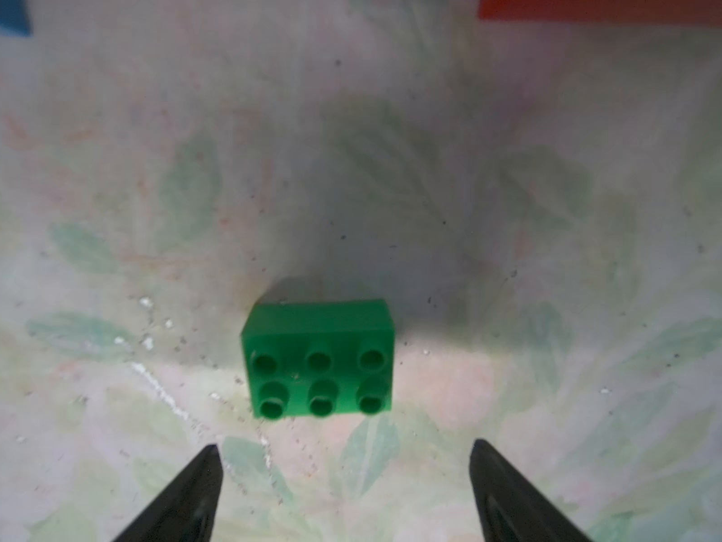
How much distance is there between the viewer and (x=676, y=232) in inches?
4.47

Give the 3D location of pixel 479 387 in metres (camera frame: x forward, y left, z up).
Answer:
(0.130, -0.049, -0.045)

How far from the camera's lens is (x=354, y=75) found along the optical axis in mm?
85

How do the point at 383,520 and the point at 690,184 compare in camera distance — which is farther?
the point at 383,520

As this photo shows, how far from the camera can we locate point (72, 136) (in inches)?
3.22

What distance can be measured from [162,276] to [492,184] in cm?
11.2

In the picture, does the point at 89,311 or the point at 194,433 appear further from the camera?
the point at 194,433

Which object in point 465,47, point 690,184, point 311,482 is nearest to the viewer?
point 465,47

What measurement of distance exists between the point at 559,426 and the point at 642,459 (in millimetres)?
53

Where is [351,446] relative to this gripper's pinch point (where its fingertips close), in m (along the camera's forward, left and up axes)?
(0.042, -0.002, -0.020)

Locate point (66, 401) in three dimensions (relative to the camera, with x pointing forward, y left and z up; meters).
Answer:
(0.111, 0.118, -0.049)

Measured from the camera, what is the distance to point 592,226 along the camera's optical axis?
109 mm

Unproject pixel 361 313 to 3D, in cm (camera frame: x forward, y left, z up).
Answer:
(10.1, 0.0, -1.3)

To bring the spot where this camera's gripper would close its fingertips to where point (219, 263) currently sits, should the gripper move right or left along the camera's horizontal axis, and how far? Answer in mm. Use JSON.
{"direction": "left", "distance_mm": 41}

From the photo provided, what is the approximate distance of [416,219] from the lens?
0.101 m

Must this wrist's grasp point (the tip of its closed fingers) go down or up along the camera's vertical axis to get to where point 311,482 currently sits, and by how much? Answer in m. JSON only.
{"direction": "down", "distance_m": 0.040}

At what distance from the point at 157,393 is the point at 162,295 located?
42mm

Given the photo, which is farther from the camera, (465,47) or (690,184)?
(690,184)

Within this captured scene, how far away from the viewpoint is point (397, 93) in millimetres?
88

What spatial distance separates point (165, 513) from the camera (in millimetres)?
63

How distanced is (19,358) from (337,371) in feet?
0.394

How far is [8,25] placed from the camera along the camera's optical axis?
0.070 meters

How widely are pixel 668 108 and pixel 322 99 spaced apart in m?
0.101

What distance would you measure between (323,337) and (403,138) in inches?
2.36

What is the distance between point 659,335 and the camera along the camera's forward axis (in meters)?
0.129

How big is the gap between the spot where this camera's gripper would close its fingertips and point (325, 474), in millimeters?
60

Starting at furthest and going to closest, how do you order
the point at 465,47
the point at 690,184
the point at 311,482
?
the point at 311,482, the point at 690,184, the point at 465,47
